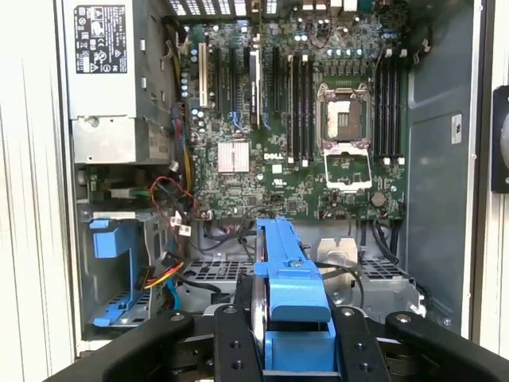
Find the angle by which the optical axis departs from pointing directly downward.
4°
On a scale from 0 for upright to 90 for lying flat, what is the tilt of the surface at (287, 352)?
84°
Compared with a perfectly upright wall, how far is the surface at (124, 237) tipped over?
12°
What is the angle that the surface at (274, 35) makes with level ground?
2°
